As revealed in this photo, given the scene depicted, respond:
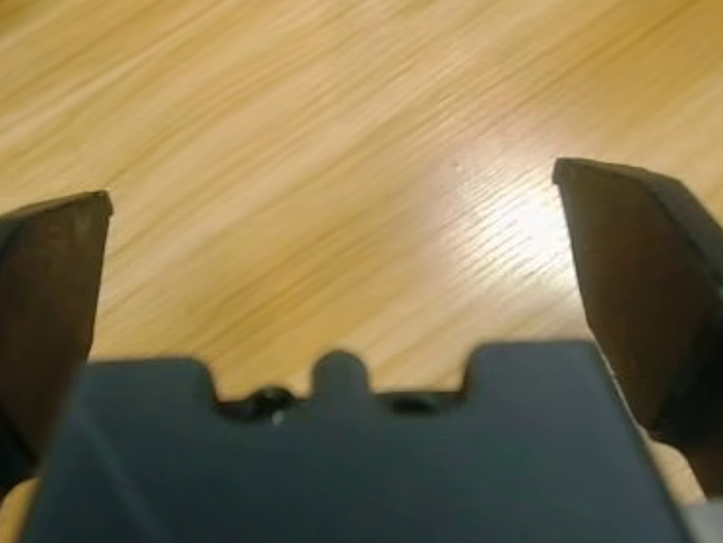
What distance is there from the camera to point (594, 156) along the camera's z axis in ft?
0.95

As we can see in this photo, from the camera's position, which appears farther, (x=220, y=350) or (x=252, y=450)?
(x=220, y=350)

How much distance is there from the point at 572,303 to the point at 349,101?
145mm

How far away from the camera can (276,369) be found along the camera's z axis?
0.27 metres

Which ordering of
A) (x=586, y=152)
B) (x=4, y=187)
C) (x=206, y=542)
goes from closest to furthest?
(x=206, y=542) < (x=4, y=187) < (x=586, y=152)

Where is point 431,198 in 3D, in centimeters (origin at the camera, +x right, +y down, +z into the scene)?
(3.4, -3.5, 27.9)

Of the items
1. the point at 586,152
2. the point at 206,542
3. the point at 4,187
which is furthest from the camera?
the point at 586,152

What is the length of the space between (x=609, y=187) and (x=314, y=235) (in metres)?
0.18

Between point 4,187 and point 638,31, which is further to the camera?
point 638,31

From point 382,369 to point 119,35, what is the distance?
0.20 meters

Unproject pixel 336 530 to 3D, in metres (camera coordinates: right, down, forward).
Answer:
(-0.002, 0.020, 0.045)

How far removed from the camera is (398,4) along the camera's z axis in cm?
28.0

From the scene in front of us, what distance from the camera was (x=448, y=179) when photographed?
0.28 m

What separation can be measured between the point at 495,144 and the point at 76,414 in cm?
25.9

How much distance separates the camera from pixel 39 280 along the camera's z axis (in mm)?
92

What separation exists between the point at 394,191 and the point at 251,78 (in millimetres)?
88

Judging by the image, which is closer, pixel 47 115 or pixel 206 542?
pixel 206 542

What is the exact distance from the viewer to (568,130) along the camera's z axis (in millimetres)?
288

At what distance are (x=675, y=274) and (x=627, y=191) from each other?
0.02m

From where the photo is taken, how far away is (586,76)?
0.29 meters

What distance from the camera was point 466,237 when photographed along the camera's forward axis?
0.920 feet

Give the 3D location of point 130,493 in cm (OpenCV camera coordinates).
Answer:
(-1.9, 1.8, 4.7)

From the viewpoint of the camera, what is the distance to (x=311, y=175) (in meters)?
0.27
